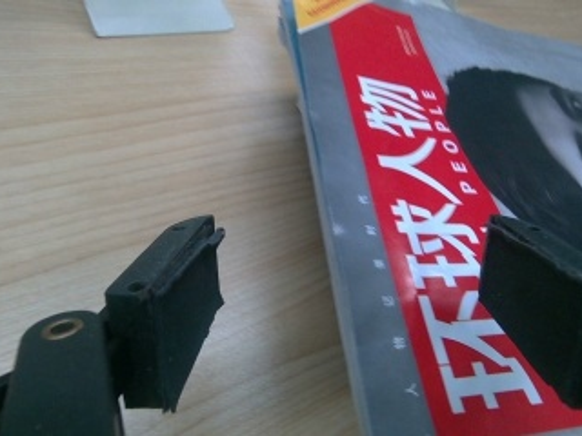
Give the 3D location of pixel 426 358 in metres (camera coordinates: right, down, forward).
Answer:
(0.037, 0.039, 0.106)

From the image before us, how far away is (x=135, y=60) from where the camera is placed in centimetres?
22.1

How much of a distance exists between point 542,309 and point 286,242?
11.6 centimetres

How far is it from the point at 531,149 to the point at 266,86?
0.15 m

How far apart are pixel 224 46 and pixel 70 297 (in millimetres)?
173

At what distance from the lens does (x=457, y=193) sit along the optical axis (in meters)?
0.14

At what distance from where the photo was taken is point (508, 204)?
14.3 cm

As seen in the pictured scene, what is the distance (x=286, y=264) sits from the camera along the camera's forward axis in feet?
0.57

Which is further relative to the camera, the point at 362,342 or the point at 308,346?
the point at 308,346

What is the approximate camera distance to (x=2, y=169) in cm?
16.8

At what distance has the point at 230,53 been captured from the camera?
0.24m

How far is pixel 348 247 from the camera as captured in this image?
0.12m

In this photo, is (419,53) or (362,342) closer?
(362,342)

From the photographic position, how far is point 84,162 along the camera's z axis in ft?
0.59

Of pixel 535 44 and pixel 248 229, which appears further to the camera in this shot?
pixel 535 44

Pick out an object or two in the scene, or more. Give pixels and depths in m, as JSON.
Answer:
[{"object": "top magazine", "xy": [468, 182], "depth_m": 0.144}]

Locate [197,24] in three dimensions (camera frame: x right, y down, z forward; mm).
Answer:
(-59, -122, 251)

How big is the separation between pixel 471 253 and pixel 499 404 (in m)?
0.04
